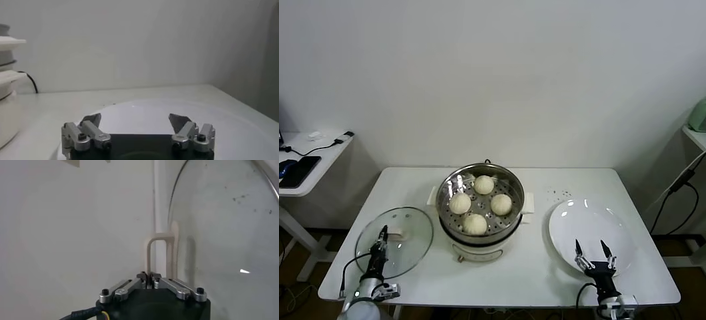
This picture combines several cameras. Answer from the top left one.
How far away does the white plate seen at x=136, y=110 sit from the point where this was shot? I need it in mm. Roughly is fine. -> 443 millimeters
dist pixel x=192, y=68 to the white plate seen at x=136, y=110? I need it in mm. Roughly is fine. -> 321 millimeters
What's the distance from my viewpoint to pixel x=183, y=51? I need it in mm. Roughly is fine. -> 651 millimeters
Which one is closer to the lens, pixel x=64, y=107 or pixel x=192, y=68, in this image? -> pixel x=64, y=107
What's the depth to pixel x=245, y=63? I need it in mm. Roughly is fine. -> 684 millimeters
